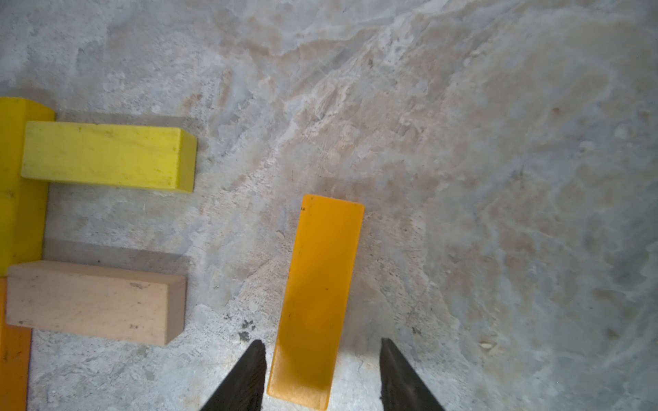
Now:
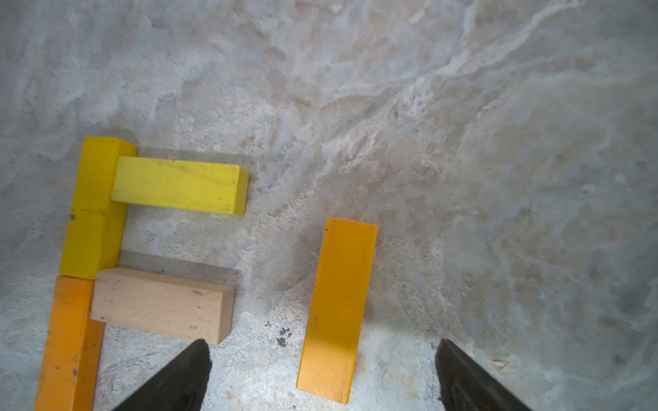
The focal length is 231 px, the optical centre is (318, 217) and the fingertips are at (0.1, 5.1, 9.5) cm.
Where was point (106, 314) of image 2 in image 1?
[25, 317]
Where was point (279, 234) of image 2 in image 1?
[237, 212]
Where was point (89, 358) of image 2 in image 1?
[13, 369]
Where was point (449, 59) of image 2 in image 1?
out of view
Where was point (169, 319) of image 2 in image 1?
[104, 318]
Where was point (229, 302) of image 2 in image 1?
[178, 295]
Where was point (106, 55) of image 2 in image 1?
out of view
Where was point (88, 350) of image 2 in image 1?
[10, 360]
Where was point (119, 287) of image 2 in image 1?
[39, 284]
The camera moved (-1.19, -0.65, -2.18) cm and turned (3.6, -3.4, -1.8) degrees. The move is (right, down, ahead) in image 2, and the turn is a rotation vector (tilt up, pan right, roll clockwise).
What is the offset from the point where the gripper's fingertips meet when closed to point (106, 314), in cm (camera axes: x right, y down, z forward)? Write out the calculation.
In image 1: (25, 317)
Lens distortion: small
With the camera's turn undone = (25, 317) rotated by (-3.6, 3.4, 1.8) degrees = (48, 318)
Parallax in x = 48 − 106 = -58 px
Pixels from centre = 48 − 318 = -270 px
Depth = (focal length × move right − pixels from centre × move ahead) ÷ parallax = (231 × (-1.19) − (-270) × (-2.18)) ÷ (-58) = (-274.89 − 588.6) ÷ (-58) = -863.49 ÷ (-58) = 14.9 cm
Right of the camera ≈ -13.8 cm
Down from the camera ≈ 5.8 cm
From the fingertips = (right, down, depth) − fingertips = (-13.8, 5.8, 14.9) − (0.1, 5.1, 9.5) = (-13.9, 0.7, 5.4) cm
Between the fingers? no
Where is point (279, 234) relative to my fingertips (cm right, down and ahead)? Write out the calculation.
In image 1: (237, 212)
Lens distortion: small
With the camera's turn undone = (237, 212) rotated by (-3.6, 3.4, 1.8) degrees = (252, 224)
Parallax in x = 252 − 279 = -27 px
Pixels from centre = 252 − 318 = -66 px
Depth = (focal length × move right − pixels from centre × move ahead) ÷ parallax = (231 × (-1.19) − (-66) × (-2.18)) ÷ (-27) = (-274.89 − 143.88) ÷ (-27) = -418.77 ÷ (-27) = 15.5 cm
Right of the camera = (x − centre x) × depth ÷ focal length = (279 − 318) × 15.5 ÷ 231 = -2.6 cm
Down from the camera = (y − centre y) × depth ÷ focal length = (234 − 217) × 15.5 ÷ 231 = 1.1 cm
From the fingertips = (right, down, depth) − fingertips = (-2.6, 1.1, 15.5) − (0.1, 5.1, 9.5) = (-2.7, -4.0, 6.0) cm
Between the fingers? no
